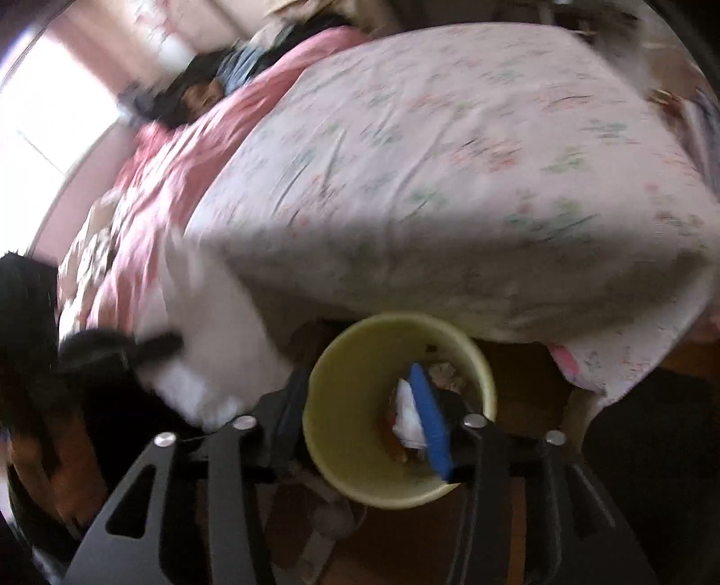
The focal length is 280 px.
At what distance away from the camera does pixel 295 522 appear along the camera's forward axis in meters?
0.423

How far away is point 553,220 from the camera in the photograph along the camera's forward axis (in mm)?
103

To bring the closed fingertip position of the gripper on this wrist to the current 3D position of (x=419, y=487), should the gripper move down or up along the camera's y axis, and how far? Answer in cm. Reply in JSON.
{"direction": "down", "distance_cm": 18.0}

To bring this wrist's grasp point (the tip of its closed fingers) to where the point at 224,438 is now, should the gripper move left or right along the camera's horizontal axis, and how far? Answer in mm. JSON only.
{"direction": "left", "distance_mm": 40}

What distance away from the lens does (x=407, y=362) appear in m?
0.429

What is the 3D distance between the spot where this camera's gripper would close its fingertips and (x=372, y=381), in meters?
0.300

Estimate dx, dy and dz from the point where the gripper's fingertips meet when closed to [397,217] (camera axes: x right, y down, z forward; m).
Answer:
(0.020, -0.083, 0.018)

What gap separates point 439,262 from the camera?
162 millimetres

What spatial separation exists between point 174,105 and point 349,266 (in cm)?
141.5

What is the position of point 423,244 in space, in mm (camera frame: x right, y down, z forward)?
(36, -33, 152)

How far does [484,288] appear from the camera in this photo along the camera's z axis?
17.5 cm

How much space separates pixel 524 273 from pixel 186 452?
177mm

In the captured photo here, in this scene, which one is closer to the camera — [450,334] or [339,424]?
[450,334]

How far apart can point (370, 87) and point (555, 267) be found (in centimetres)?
28.8

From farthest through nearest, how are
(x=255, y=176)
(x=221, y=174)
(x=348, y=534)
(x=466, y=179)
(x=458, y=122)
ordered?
(x=348, y=534), (x=221, y=174), (x=255, y=176), (x=458, y=122), (x=466, y=179)

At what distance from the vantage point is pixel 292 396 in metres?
0.092

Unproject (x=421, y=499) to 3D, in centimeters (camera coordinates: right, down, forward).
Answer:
(6.0, 19.0, 21.4)

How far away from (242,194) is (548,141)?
0.263 meters

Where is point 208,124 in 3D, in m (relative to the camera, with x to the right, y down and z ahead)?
(-0.339, -0.398, 0.457)

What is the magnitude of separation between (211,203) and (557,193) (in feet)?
1.076

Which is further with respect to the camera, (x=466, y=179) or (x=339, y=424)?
(x=339, y=424)

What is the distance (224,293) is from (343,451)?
10.61 inches

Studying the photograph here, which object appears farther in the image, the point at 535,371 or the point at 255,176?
the point at 535,371

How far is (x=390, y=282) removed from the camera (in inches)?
8.73

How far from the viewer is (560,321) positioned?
187mm

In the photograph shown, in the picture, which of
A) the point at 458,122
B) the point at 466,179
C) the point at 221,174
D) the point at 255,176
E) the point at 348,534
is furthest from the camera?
the point at 348,534

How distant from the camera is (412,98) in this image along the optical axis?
0.664ft
